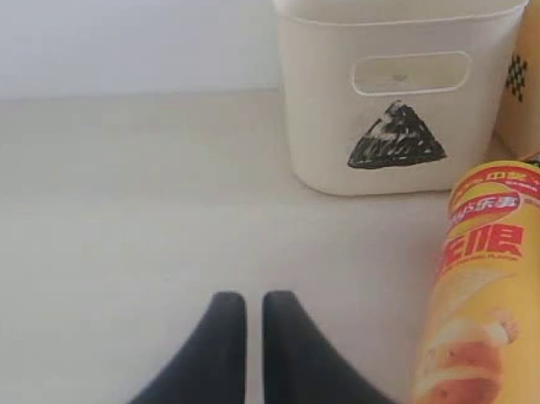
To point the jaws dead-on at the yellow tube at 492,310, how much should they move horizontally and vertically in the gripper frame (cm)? right by 10.4 centimetres, down by 7.1 centimetres
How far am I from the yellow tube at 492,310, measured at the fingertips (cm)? 18.5 centimetres
